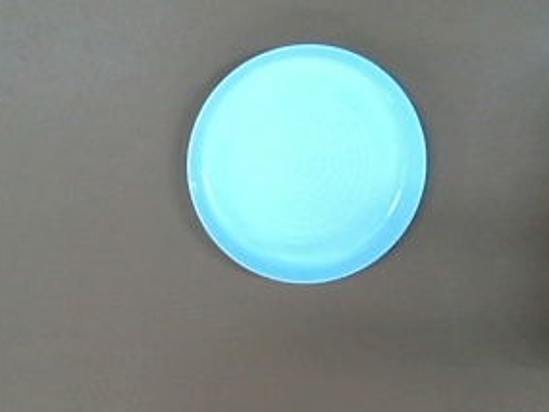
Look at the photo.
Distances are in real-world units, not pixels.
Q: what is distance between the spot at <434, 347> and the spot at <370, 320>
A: 0.059m.
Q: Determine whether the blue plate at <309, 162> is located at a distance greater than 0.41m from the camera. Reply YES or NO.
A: YES.
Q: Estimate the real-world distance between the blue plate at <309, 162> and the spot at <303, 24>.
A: 0.107m.
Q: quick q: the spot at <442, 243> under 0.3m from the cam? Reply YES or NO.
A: NO.
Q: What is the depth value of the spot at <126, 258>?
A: 0.609m.
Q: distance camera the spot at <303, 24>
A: 0.594m.
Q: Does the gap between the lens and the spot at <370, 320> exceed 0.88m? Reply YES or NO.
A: NO.
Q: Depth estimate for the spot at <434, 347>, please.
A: 0.630m.
